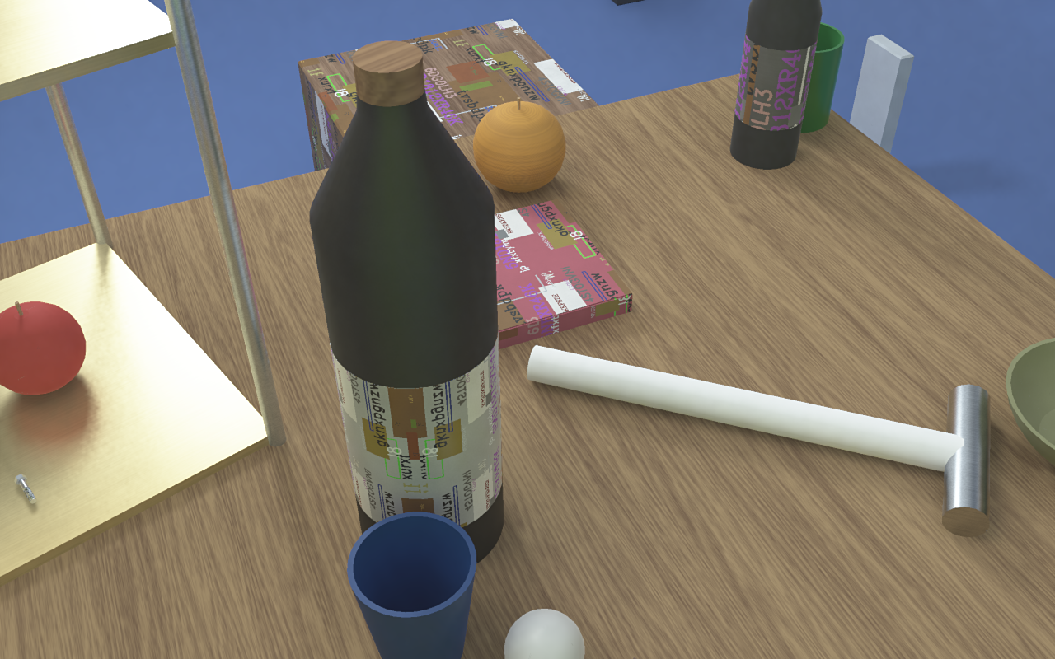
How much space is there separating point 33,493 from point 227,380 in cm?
14.3

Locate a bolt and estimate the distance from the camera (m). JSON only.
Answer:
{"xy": [23, 483], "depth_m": 0.676}

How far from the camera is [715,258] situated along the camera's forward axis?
2.855 feet

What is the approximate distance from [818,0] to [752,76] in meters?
0.08

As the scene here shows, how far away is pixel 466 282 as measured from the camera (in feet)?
1.67

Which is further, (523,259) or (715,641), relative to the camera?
(523,259)

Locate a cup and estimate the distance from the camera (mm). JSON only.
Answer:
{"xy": [414, 581], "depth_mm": 601}

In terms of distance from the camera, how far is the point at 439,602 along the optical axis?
60.7 centimetres

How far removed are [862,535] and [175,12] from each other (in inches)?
19.07

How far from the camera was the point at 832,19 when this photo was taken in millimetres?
3229

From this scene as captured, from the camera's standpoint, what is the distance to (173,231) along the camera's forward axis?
0.90 metres

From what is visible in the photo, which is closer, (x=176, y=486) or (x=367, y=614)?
(x=367, y=614)

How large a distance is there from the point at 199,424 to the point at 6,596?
0.15 meters

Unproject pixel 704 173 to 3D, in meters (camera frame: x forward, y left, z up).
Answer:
(0.965, -0.157, 0.139)

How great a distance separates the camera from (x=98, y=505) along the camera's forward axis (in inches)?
26.37

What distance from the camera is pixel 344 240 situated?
0.49 m

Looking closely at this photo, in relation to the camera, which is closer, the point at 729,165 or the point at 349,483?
the point at 349,483

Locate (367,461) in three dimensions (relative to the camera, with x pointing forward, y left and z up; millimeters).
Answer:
(584, 86, -71)

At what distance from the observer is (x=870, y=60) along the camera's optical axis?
7.724ft
